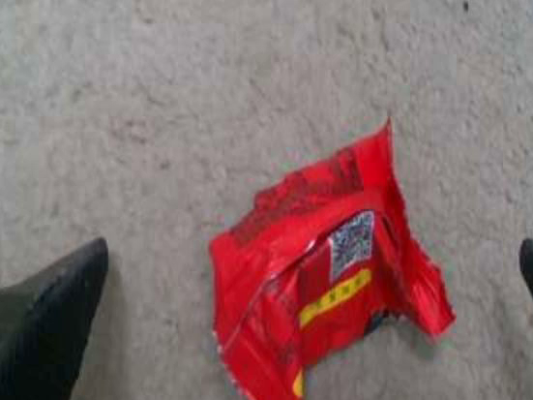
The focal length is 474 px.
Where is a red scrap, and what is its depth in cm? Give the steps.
Pixel: (325, 287)
Edge pixels: (219, 350), (408, 224)
Size in pixels = sqrt((408 - 219)^2 + (350 - 224)^2) = 227 px
True size: about 5.5 cm
Depth = focal length * true size / size in pixels = 474 * 5.5 / 227 = 11.5 cm
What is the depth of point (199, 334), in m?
0.126
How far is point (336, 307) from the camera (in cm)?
12.3
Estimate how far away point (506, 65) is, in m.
0.176
